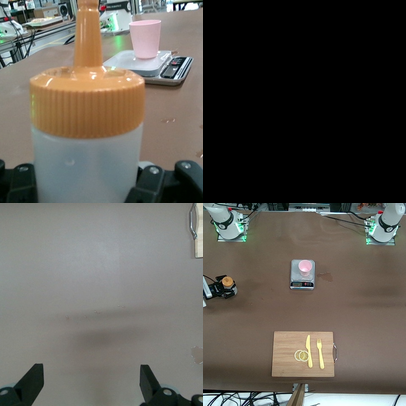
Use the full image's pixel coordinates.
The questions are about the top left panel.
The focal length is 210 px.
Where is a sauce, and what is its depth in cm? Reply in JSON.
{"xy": [87, 132], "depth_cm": 7.0}
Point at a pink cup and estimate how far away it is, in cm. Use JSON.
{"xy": [145, 38], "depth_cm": 48.0}
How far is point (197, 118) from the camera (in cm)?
32.3
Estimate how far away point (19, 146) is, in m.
0.323
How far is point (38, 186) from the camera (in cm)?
9.2
